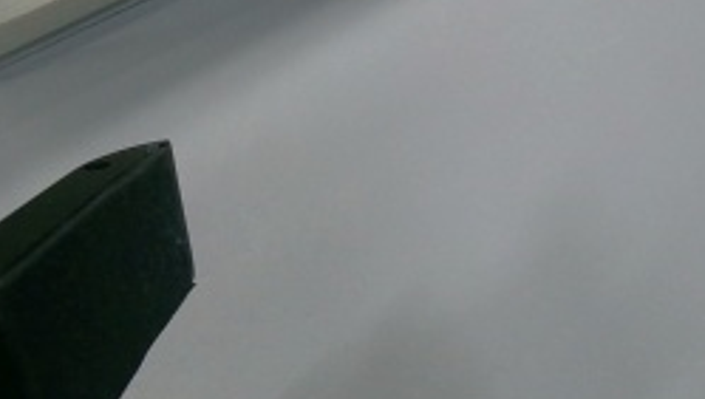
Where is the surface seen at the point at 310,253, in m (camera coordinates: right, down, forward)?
(-0.010, 0.014, 0.160)

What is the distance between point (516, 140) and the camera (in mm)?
174

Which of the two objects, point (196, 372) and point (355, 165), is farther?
point (355, 165)

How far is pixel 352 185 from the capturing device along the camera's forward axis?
6.69 inches

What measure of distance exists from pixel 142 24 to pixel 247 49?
0.037 m

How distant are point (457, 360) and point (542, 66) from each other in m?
0.099

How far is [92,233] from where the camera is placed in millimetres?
77

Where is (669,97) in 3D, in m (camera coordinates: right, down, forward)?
(0.098, -0.032, 0.178)

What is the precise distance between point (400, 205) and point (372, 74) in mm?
48

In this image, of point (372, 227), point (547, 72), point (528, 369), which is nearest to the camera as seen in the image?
point (528, 369)

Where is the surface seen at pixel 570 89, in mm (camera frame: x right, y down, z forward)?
(67, -34, 183)

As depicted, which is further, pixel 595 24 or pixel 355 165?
pixel 595 24

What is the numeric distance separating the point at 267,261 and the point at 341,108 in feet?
0.173

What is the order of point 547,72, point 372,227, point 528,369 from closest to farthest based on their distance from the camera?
point 528,369 < point 372,227 < point 547,72

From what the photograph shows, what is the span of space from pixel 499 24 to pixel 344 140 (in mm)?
69

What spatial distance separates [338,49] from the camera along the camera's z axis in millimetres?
198

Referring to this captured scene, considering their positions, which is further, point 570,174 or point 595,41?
point 595,41

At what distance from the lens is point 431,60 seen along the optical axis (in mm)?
193

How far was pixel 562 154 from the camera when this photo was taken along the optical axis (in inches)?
6.71

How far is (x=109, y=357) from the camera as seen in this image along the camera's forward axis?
0.258 feet

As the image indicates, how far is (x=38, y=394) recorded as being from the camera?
0.068 m

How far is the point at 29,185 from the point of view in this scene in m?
0.178

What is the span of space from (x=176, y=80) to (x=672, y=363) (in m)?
0.160
